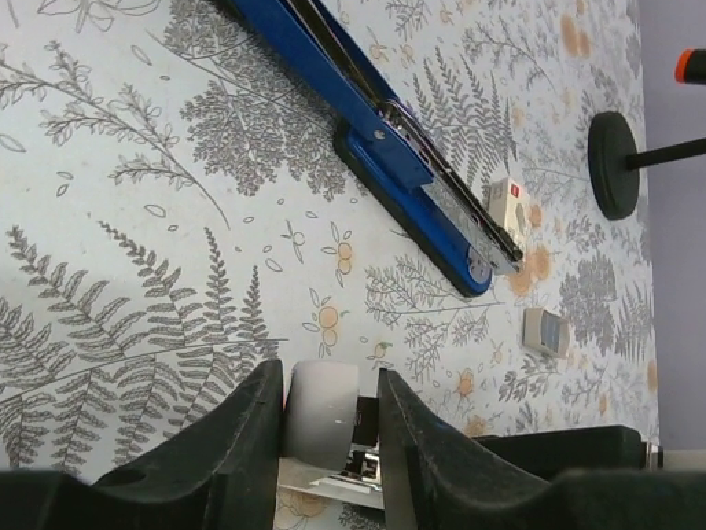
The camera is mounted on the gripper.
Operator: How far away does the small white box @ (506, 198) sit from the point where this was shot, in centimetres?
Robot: The camera is 37.3 centimetres from the small white box @ (506, 198).
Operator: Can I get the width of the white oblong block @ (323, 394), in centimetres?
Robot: roughly 1.7 centimetres
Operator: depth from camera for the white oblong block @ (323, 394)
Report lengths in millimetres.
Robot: The camera is 129 millimetres from the white oblong block @ (323, 394).
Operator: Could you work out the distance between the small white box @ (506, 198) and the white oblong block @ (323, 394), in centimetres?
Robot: They're about 29.0 centimetres apart.
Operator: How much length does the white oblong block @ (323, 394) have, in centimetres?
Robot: 2.5 centimetres, roughly.
